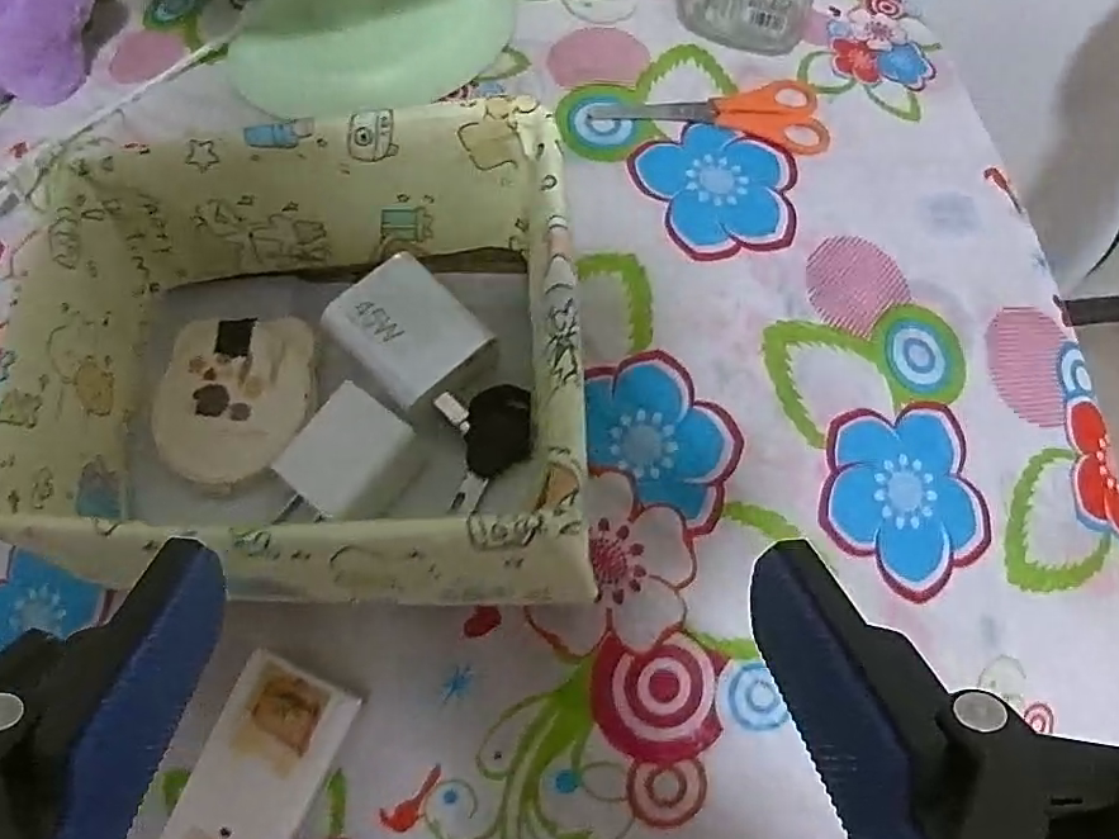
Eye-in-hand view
<question>If the black-headed key seen at [499, 427] were pushed straight toward the white rectangular remote seen at [252, 801], which way would it move from the camera's view, right or left?</question>
<answer>left</answer>
<question>Suppose the image is mirrored top-to-bottom; is the white rectangular remote seen at [252, 801] then positioned lower in it than the black-headed key seen at [499, 427]?</question>
<answer>no</answer>
<question>If the photo were rotated 180 degrees, which side of the white rectangular remote seen at [252, 801] would the black-headed key seen at [499, 427] be on, left or right?</question>
<answer>left</answer>
<question>If a scanner read this picture from top to bottom, which of the black-headed key seen at [499, 427] or the white rectangular remote seen at [252, 801] would get scanned first?</question>
<answer>the black-headed key</answer>
<question>Measuring x from the photo's centre, increasing to the left, is the pale yellow cartoon-print fabric box seen at [290, 567]'s horizontal error negative or positive?</question>
<answer>positive</answer>
